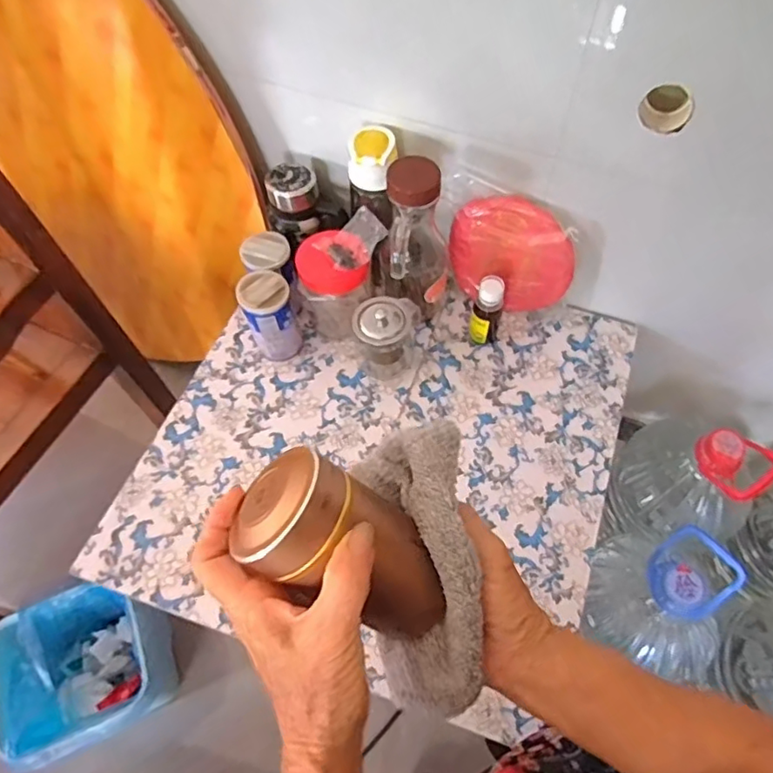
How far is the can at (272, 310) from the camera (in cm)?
79.1
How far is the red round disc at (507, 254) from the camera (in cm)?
81.9
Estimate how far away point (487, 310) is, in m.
0.797
